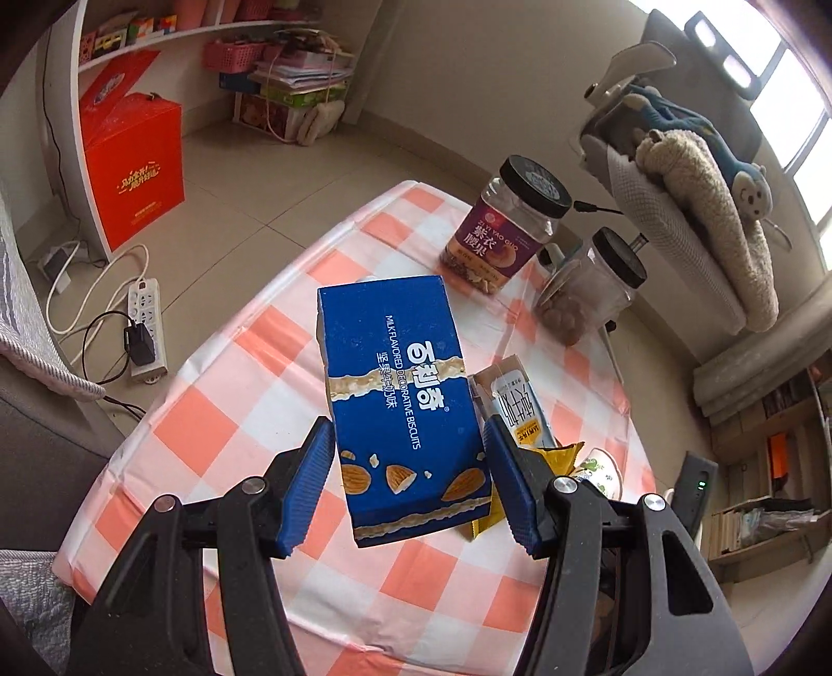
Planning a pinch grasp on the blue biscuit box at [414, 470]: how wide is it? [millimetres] 52mm or so.
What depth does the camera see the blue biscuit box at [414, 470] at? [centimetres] 10.8cm.
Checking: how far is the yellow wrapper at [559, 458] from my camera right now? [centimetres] 26.3cm, roughly.
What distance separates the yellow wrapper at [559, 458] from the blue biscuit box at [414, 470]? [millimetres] That's roughly 216mm.
